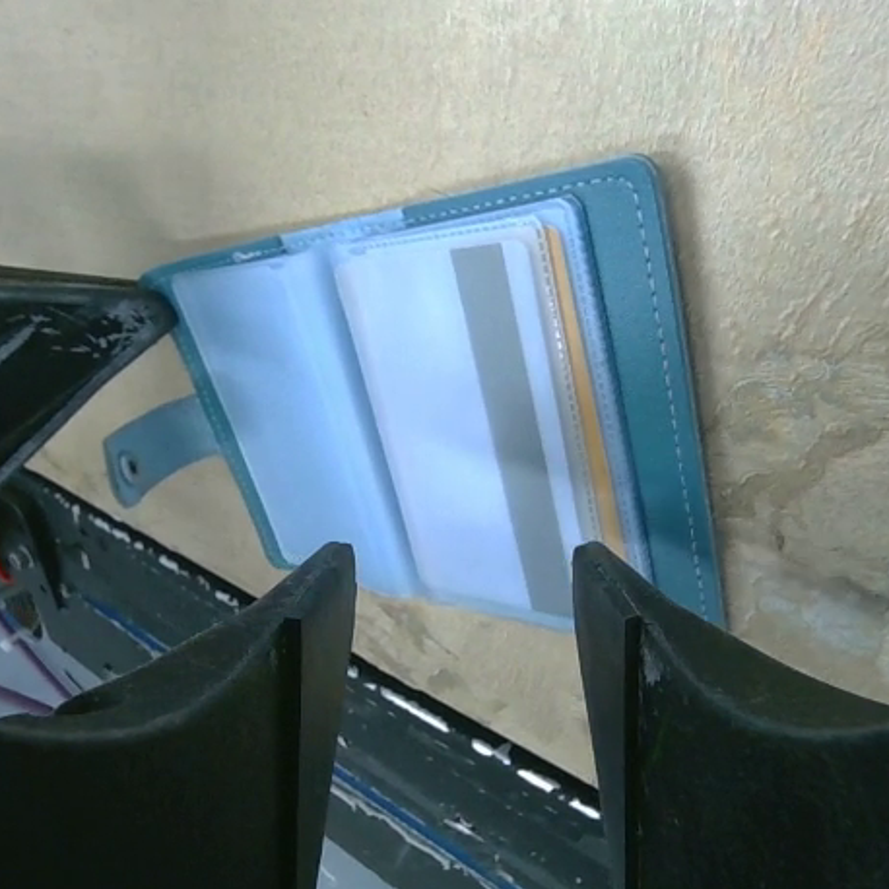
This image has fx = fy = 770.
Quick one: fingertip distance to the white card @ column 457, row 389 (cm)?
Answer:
4.0
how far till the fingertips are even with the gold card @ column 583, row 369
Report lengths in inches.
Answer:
1.1
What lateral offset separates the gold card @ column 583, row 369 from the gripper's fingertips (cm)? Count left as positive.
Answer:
-2.3
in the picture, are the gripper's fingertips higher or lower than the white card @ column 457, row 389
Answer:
lower
